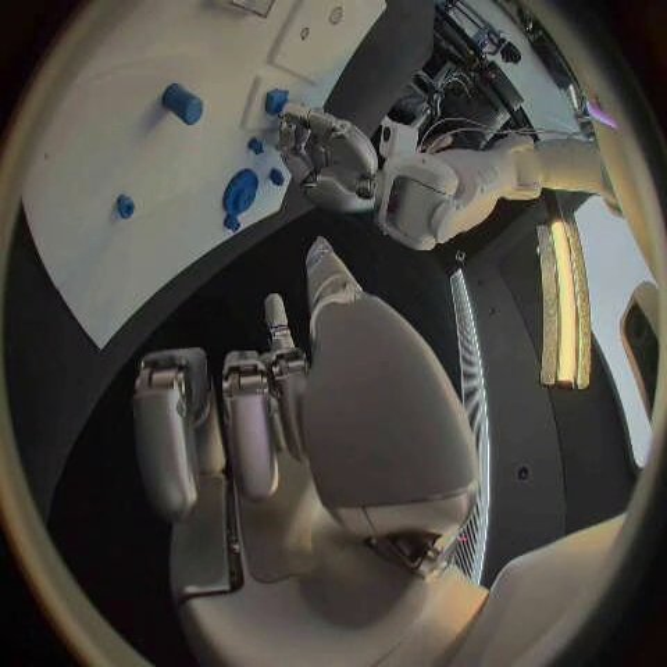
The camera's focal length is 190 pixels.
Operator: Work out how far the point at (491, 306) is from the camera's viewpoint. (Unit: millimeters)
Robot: It's 1533 millimeters away.
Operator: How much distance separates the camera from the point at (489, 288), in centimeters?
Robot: Somewhere near 164.9 centimeters.
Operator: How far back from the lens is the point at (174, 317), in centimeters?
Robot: Somewhere near 28.0 centimeters.
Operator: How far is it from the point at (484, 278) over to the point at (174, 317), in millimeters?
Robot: I'd say 2716 millimeters.
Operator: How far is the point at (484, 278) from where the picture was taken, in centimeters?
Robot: The depth is 178.2 centimeters.
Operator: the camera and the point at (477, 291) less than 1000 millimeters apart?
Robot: no
